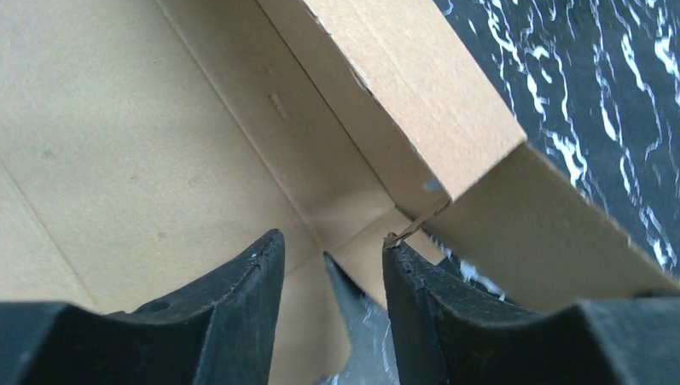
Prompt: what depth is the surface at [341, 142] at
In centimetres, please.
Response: 19.9 cm from the camera.

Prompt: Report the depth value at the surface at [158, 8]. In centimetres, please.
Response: Close to 18.3 cm.

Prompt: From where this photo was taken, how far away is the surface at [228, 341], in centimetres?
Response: It's 7.6 cm away.

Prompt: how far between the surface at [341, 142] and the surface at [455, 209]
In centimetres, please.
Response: That's roughly 6.8 cm.

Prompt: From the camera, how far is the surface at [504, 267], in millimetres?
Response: 190 mm, roughly.

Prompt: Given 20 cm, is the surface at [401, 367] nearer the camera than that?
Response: yes

